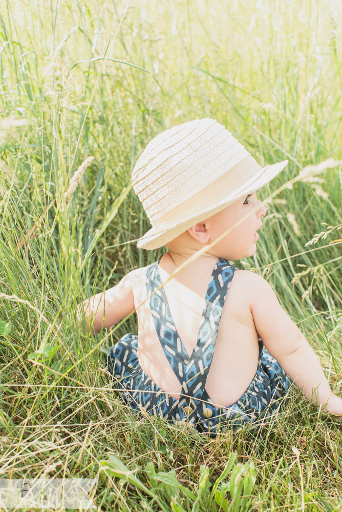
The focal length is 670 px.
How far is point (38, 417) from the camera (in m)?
0.895
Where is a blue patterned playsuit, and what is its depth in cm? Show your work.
Location: (194, 365)
Endpoints: (127, 334), (267, 414)
Size in pixels = √((267 − 127)² + (414 − 334)²) = 161 px
Real size ≈ 23.0 cm
Depth = focal length × real size ÷ size in pixels = 670 × 23.0 ÷ 161 = 95.7 cm
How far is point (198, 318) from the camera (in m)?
0.944
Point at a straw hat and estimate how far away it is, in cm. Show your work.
Location: (193, 177)
Endpoints: (144, 206), (244, 147)
Size in pixels = √((244 − 144)² + (206 − 147)²) = 116 px
Real size ≈ 16.3 cm
Depth = focal length × real size ÷ size in pixels = 670 × 16.3 ÷ 116 = 94.1 cm
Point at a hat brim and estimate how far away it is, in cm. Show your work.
Location: (191, 221)
Endpoints: (140, 248), (288, 162)
Size in pixels = √((288 − 140)² + (248 − 162)²) = 171 px
Real size ≈ 24.3 cm
Depth = focal length × real size ÷ size in pixels = 670 × 24.3 ÷ 171 = 95.2 cm
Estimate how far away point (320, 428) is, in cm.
94.7
